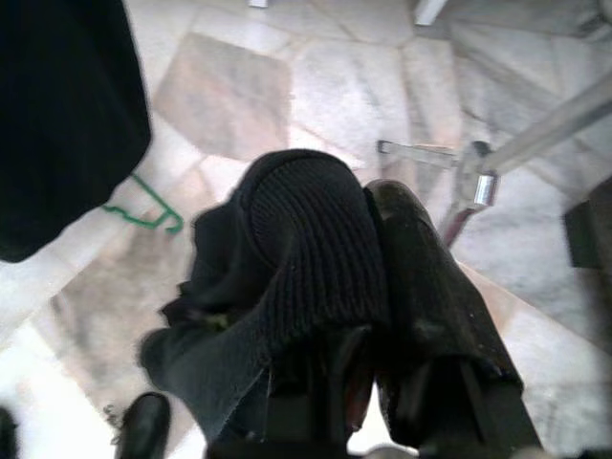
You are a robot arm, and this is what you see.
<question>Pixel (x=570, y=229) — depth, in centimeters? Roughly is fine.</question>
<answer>Close to 86 cm.</answer>
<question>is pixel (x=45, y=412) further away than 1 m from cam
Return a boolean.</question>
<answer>false</answer>
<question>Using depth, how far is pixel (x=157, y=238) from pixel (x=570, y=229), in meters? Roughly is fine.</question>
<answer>Roughly 0.87 m in a straight line.</answer>
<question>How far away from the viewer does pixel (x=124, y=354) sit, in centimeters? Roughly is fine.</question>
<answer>Looks like 63 cm.</answer>
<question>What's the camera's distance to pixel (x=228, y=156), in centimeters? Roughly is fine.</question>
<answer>Roughly 77 cm from the viewpoint.</answer>
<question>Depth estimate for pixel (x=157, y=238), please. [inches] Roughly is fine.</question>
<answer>It's roughly 27 in from the lens.</answer>
